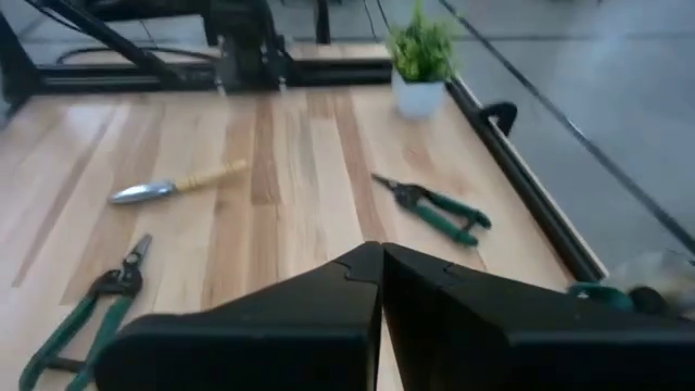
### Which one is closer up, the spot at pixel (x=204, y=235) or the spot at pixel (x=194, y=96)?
spot at pixel (x=204, y=235)

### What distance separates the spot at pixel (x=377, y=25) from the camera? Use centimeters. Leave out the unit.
278.4

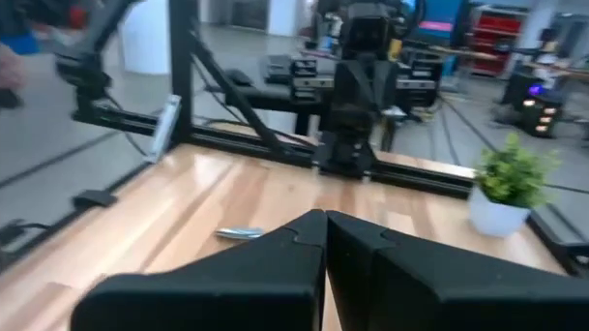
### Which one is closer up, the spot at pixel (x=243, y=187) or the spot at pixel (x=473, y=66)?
spot at pixel (x=243, y=187)

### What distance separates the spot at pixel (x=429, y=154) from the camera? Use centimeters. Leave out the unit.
279.8

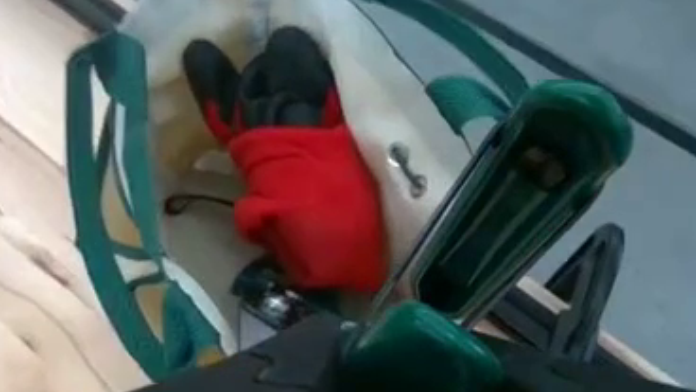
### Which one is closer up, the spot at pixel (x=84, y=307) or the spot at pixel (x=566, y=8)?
spot at pixel (x=84, y=307)

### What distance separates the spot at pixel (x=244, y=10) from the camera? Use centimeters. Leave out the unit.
29.0

